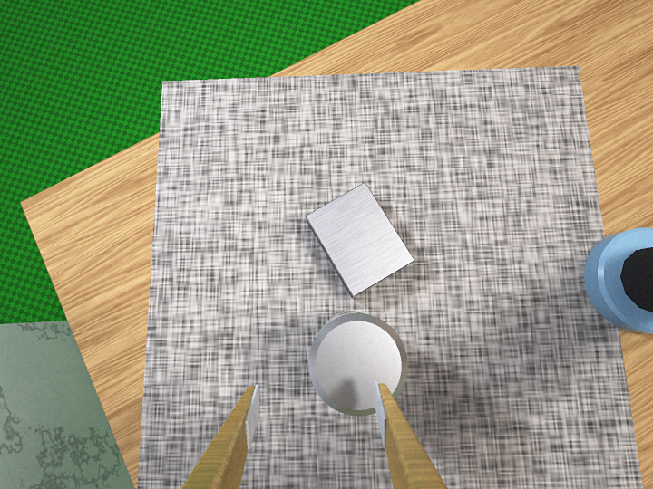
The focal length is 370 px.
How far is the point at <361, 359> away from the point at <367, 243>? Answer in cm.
12.9 cm.
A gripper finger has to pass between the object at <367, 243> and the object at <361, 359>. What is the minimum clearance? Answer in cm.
1.1 cm.
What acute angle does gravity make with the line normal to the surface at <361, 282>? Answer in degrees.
0 deg.
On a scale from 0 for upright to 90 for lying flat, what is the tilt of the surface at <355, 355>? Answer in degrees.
90 deg.
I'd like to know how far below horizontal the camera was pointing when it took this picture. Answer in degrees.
80 deg.
